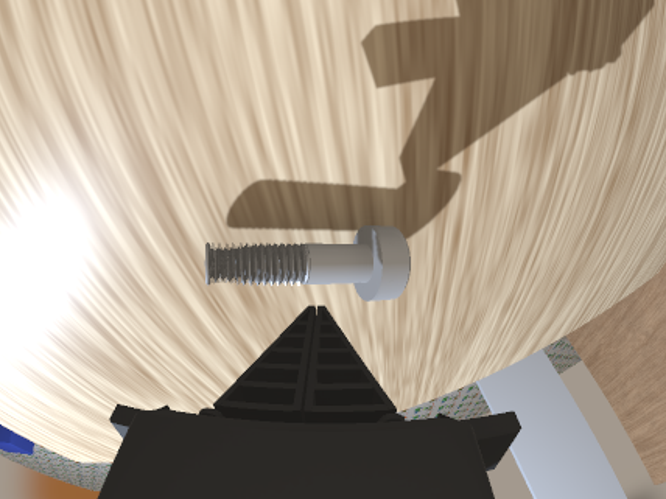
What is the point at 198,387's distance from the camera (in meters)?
0.21

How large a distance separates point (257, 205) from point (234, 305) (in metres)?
0.06

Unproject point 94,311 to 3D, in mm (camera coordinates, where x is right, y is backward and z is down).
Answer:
(-118, -137, 32)

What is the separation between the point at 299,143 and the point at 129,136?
5.7cm

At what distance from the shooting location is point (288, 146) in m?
0.11

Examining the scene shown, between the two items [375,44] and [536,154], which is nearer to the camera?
[375,44]

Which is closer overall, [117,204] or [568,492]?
[117,204]

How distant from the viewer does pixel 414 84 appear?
0.337ft

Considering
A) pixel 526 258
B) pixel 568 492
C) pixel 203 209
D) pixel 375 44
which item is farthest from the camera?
pixel 568 492

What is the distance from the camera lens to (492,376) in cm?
181.6

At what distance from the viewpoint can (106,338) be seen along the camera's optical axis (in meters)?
0.15

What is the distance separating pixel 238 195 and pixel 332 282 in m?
0.05

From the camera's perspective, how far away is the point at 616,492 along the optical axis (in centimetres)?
107.3

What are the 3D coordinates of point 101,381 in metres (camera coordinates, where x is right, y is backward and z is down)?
(-0.157, -0.180, 0.092)

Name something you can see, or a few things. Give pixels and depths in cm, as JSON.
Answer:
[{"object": "bolt", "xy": [321, 263], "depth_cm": 12.0}]

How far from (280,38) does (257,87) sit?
17 millimetres

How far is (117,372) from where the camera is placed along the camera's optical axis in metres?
0.18

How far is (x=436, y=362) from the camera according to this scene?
0.27 m
